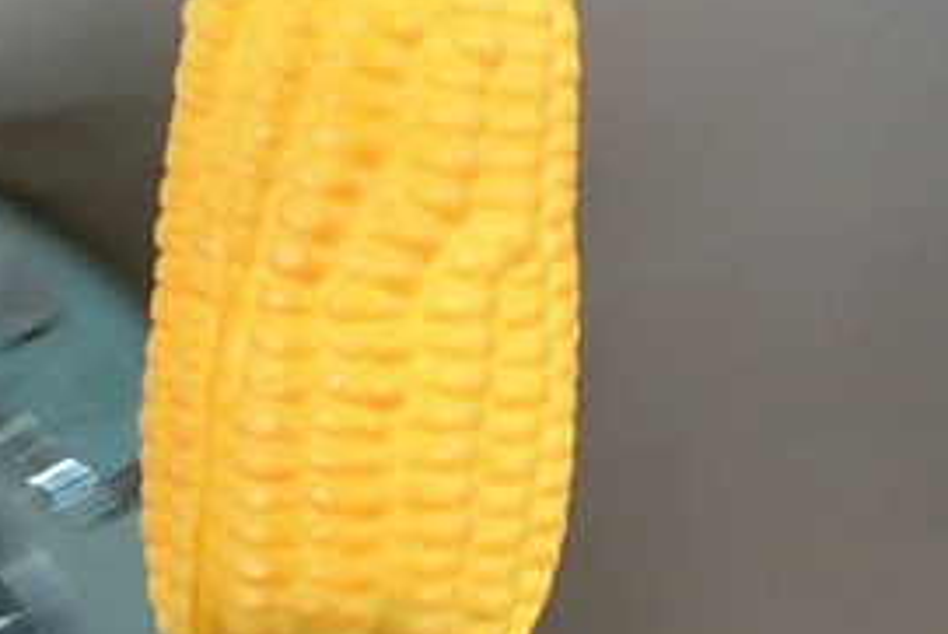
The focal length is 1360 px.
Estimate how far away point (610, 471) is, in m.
0.402
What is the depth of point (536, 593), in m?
0.142
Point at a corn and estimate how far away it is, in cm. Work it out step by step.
Position in the image: (365, 302)
Endpoints: (155, 301), (575, 301)
Size in the image = 575 - 155 = 420 px
Physical size ≈ 4.3 cm
Distance = focal length · physical size / size in the image = 1360 · 4.3 / 420 = 13.9 cm
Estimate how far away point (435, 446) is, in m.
0.133
